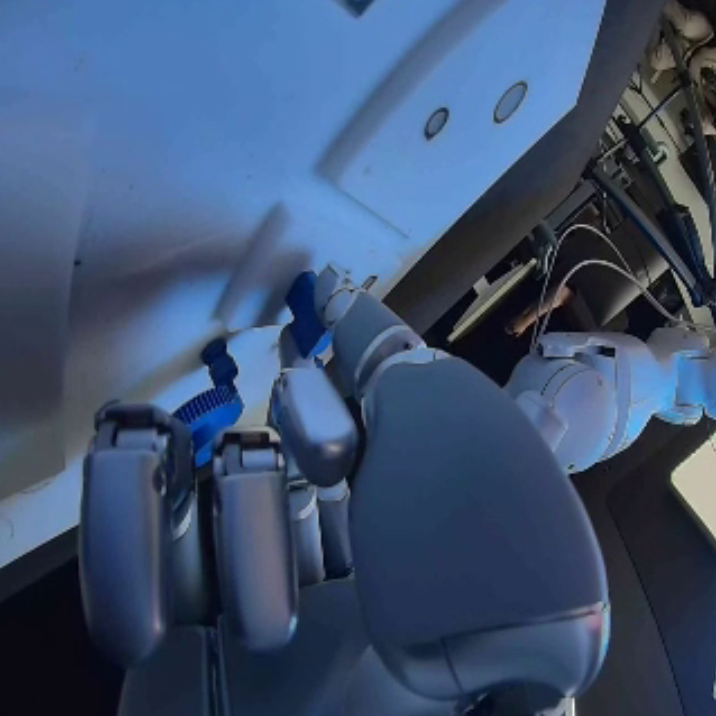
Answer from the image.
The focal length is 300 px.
The spot at pixel (382, 117) further away than the spot at pixel (575, 122)? Write 1 for yes and 0 for no.
0

Which of the spot at pixel (230, 218) and the spot at pixel (521, 268) is at the greater distance from the camera?
the spot at pixel (521, 268)

Can you tell me whether the spot at pixel (191, 337) or the spot at pixel (375, 99) is closer to the camera?
the spot at pixel (375, 99)

In this photo, does the spot at pixel (207, 207) lie less than 2 in from the point the shot was taken from? Write 1 for yes and 0 for no.
0

Measure the spot at pixel (382, 117) to the spot at pixel (230, 218), straight line. Report lengths in inches.
~2 in

